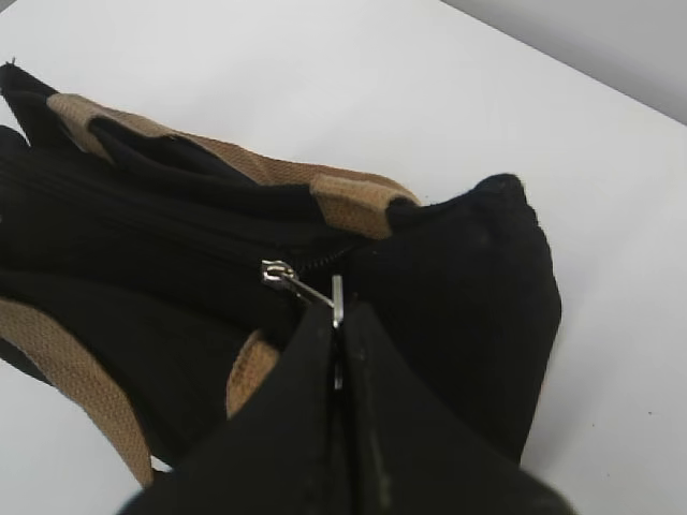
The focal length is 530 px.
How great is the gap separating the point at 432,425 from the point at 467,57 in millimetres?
360

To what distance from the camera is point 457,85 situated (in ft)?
1.241

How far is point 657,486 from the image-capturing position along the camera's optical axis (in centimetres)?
24.9

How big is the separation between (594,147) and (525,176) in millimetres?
45

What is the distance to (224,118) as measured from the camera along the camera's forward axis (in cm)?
42.9

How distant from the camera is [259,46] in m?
0.455

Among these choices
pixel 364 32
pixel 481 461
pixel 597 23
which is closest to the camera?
pixel 481 461

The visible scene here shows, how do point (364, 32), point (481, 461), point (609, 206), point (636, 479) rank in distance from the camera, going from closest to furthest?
point (481, 461) → point (636, 479) → point (609, 206) → point (364, 32)

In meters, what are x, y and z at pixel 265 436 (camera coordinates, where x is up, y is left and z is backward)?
(-0.026, 0.011, -0.070)

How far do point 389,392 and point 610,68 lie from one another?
1.200ft

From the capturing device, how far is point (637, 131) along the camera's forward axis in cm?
32.7

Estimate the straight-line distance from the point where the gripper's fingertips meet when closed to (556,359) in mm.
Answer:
204

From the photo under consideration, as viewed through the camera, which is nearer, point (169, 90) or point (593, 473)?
point (593, 473)

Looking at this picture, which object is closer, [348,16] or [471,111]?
[471,111]

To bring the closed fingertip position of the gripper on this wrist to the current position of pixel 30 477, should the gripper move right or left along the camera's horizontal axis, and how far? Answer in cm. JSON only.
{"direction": "left", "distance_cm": 20.1}

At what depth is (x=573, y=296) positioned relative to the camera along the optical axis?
0.972ft

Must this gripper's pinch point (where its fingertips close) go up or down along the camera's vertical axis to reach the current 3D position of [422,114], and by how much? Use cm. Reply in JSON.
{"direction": "up", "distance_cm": 11.4}

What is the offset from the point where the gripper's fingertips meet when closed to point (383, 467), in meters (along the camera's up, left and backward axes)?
(-0.002, -0.006, 0.058)

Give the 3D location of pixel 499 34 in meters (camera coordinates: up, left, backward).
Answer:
(0.149, -0.113, -0.388)

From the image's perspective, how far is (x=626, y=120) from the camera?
0.332 meters

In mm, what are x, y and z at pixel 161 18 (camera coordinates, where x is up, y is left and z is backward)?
(210, 176, -507)

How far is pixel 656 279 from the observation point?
0.289 metres

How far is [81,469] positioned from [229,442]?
0.326 meters

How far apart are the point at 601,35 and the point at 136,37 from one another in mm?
403

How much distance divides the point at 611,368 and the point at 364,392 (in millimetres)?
240

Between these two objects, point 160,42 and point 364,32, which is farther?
point 160,42

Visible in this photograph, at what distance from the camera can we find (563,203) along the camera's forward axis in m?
0.321
